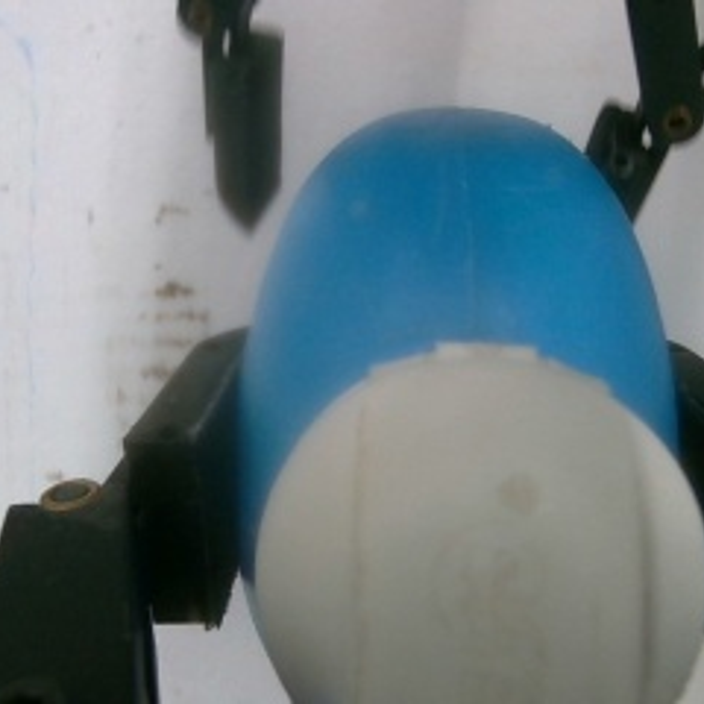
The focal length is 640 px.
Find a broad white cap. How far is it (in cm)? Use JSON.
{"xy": [482, 550], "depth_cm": 5.7}
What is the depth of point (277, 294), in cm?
8.3
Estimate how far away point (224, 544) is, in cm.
8.1
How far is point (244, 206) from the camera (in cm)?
15.2
